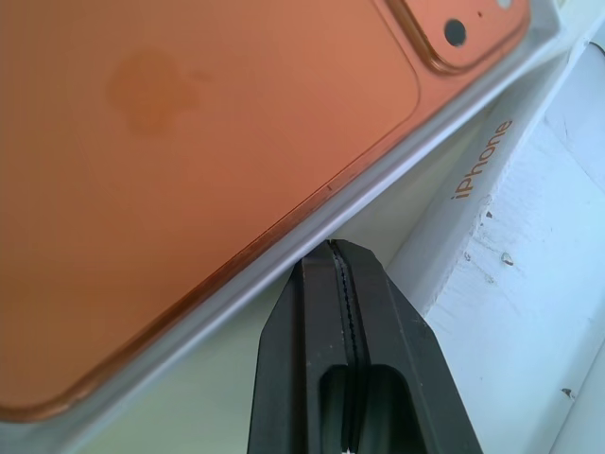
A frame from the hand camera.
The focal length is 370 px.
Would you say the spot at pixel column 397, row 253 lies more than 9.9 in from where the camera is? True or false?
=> false
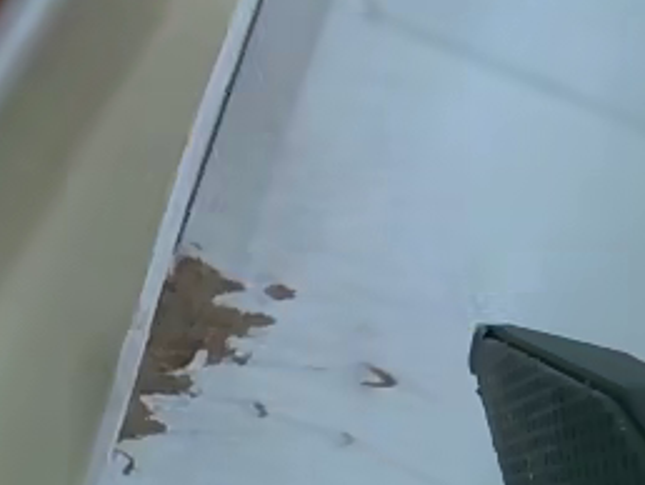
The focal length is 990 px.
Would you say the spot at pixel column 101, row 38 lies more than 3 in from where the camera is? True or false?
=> true
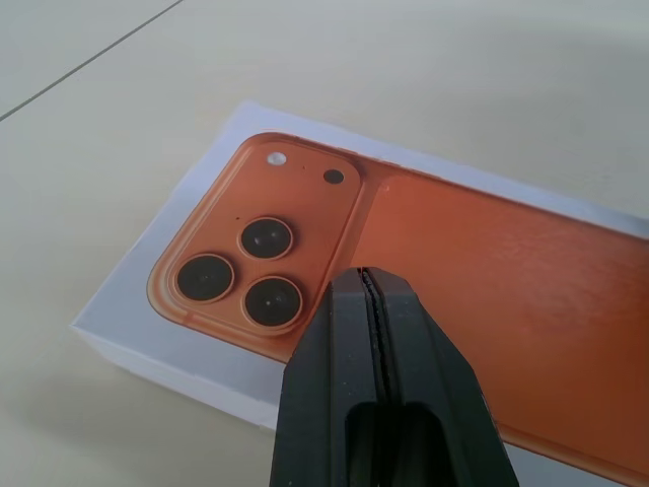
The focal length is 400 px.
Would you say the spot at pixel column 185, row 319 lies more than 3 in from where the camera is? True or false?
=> true
